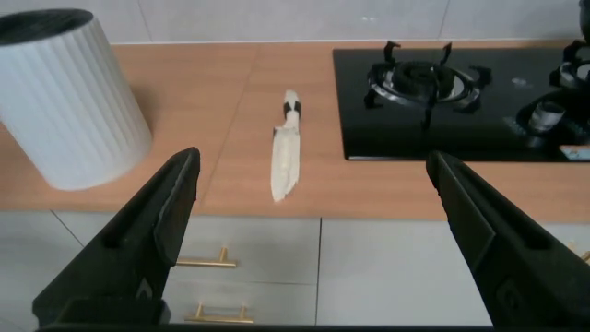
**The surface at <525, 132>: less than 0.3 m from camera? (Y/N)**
N

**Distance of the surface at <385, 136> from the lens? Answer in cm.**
The surface at <385, 136> sits about 52.3 cm away.

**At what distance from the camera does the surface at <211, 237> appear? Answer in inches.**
19.4 in, roughly.

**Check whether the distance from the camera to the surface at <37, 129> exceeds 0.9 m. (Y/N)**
N

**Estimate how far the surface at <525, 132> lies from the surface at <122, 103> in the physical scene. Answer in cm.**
My estimate is 65.2 cm.

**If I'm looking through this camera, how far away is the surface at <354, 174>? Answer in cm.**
Roughly 45.8 cm from the viewpoint.

